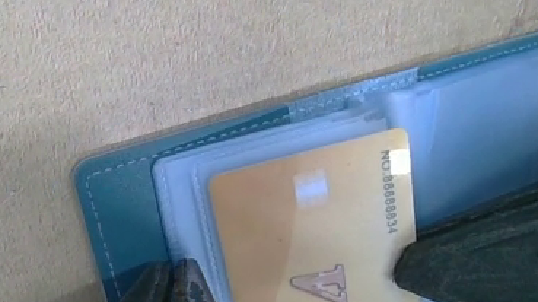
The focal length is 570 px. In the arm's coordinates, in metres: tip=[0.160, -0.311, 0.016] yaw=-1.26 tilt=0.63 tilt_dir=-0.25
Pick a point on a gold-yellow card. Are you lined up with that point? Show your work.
Gold-yellow card: pixel (317, 223)
Spot straight below the gripper: (163, 262)
Error right in the image: about 0.039 m
Error up in the image: about 0.010 m
Image right, in the arm's axes = (cos(yaw), sin(yaw)) = (cos(-1.26), sin(-1.26)) = (0.306, -0.952)
Image up, in the arm's axes = (-sin(yaw), cos(yaw)) = (0.952, 0.306)
Move = error right * image right + error up * image up = 0.039 * (0.306, -0.952) + 0.010 * (0.952, 0.306) = (0.021, -0.034) m
New position = tip + move = (0.160, -0.311) + (0.021, -0.034) = (0.181, -0.345) m
Length of the move = sqrt(0.021^2 + (-0.034)^2) = 0.040 m
Lined up (within 0.02 m)? 0.040 >= 0.02, so no
